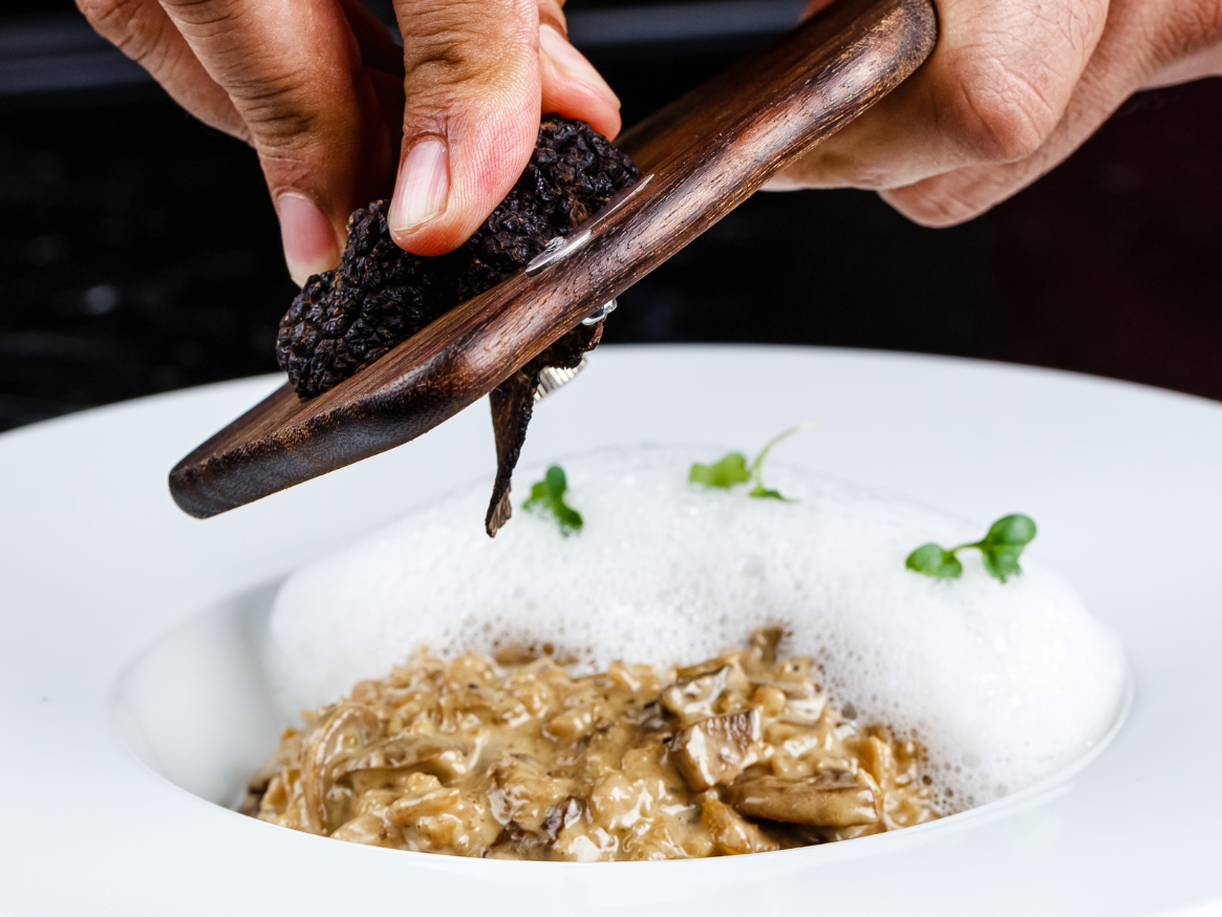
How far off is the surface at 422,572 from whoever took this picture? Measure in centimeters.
The camera is 41.8 centimeters from the surface at 422,572.

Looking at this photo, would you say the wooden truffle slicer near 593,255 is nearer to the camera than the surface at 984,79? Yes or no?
yes

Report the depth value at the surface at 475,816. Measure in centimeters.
34.0 centimeters from the camera.

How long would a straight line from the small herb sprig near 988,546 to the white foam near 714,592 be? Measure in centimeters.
Somewhere around 5.0 centimeters.

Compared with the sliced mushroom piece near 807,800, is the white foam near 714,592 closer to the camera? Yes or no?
no

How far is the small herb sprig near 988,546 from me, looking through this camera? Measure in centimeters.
Maybe 38.1 centimeters.

